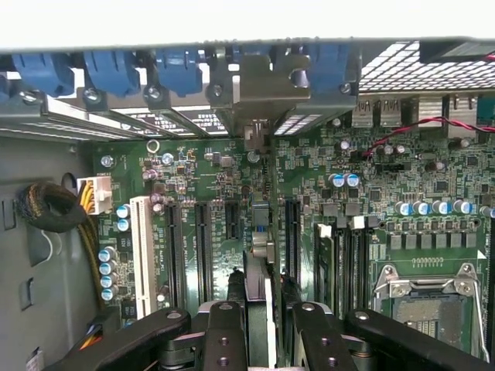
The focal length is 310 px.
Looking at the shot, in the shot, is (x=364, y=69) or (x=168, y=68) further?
(x=364, y=69)

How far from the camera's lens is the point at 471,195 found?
8.21 inches

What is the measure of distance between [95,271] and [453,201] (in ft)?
0.83

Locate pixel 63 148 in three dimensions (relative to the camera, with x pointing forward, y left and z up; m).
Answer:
(0.186, 0.113, 0.025)

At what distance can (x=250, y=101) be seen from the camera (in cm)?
9.7

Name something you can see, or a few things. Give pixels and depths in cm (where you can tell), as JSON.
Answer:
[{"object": "gpu", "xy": [260, 247]}, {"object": "processor socket", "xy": [422, 305], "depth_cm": 21.3}, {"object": "blue latches", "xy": [179, 69], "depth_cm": 8.5}]

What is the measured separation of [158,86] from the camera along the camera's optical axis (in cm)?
9.6

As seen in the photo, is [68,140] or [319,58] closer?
[319,58]

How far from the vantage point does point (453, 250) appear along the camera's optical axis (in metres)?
0.21

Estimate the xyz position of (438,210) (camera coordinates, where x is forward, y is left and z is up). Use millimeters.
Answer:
(202, -128, -14)

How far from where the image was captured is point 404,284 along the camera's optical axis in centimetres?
21.1

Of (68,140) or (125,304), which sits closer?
(68,140)

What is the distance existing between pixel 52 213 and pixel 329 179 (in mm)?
166

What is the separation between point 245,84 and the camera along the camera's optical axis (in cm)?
9.4

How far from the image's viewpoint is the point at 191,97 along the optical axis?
3.90 inches

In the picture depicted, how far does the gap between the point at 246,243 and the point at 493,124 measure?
18.8 centimetres

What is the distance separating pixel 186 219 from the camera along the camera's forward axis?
0.691 ft

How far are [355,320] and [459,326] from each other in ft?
0.57
